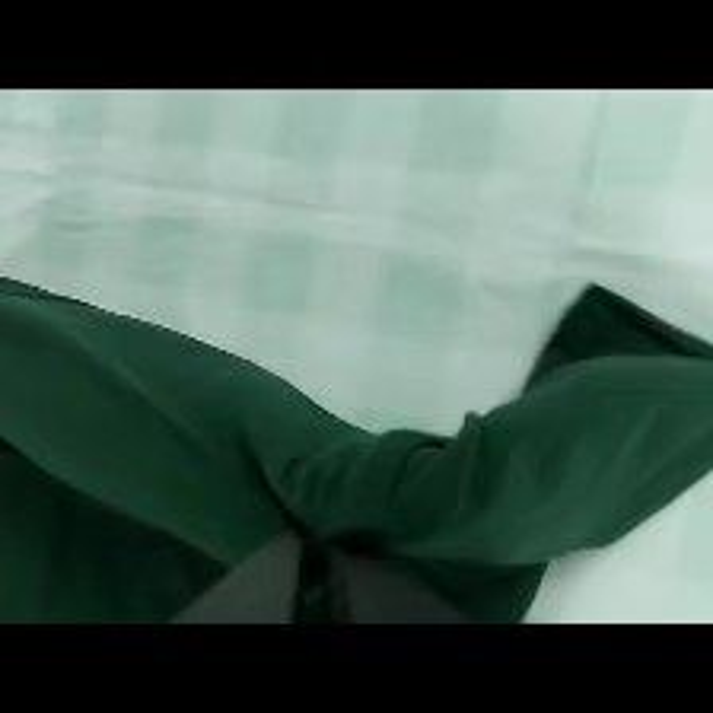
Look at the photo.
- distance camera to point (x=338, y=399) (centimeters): 38.5
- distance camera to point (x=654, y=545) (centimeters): 32.0
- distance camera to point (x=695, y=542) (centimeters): 31.4
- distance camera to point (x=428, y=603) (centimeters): 13.9
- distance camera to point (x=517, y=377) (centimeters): 34.3
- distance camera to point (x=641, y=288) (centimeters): 31.8
